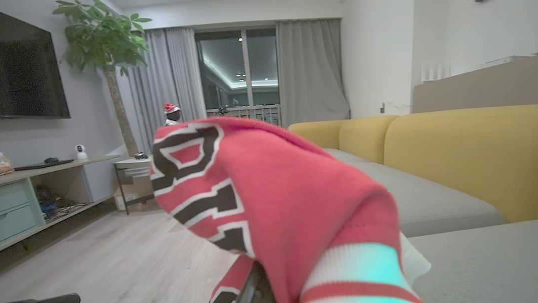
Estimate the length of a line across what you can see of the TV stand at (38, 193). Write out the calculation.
True size: about 40.0 cm
Endpoints: (27, 170), (53, 224)
Size in pixels = sqrt((53 - 27)^2 + (224 - 170)^2) = 60 px
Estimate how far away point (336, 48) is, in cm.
373.5
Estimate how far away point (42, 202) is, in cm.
185.8
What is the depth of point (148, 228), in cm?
188.2
